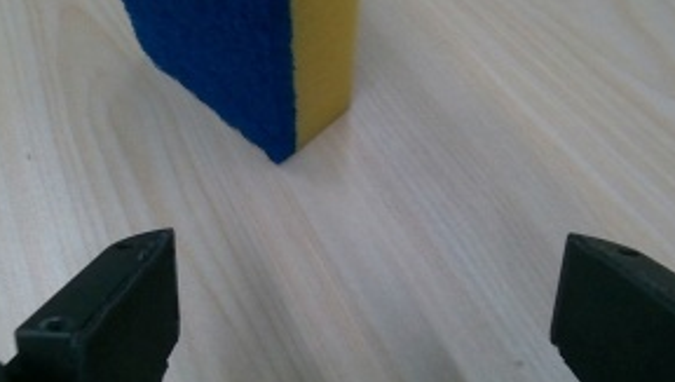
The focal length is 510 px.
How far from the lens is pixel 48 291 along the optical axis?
0.450 ft

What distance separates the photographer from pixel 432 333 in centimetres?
13.5

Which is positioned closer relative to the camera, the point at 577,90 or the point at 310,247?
the point at 310,247

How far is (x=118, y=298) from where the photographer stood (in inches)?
2.71

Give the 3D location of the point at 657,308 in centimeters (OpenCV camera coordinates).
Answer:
(4.5, 1.7, 7.2)

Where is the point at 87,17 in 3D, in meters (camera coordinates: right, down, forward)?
(-0.092, -0.064, 0.187)

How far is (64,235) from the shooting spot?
0.145 metres

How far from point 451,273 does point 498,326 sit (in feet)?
0.062

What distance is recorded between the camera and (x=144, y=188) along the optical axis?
0.504ft

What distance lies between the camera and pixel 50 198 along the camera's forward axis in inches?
5.95

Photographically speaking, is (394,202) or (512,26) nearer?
(394,202)

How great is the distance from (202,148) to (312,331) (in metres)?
0.068

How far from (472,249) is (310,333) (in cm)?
5.2

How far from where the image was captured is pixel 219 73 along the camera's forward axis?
5.81 inches

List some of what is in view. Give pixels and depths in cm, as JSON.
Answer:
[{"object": "sponge", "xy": [242, 33], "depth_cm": 12.4}]

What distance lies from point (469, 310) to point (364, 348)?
0.031 metres

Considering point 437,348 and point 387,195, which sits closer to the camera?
point 437,348

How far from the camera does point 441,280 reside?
0.142 meters
